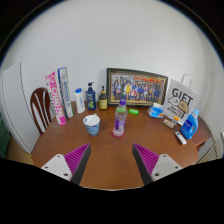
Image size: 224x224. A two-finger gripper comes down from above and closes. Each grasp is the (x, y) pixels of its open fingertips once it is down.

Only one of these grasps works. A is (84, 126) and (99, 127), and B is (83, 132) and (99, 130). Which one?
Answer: A

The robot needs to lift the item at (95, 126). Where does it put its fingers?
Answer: [[84, 128], [100, 126]]

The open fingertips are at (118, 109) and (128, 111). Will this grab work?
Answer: No

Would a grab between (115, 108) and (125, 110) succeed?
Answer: No

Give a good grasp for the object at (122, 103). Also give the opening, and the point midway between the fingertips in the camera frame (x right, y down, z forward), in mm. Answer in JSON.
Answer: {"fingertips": [[117, 104], [126, 106]], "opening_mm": 45, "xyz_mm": [46, -28, 417]}

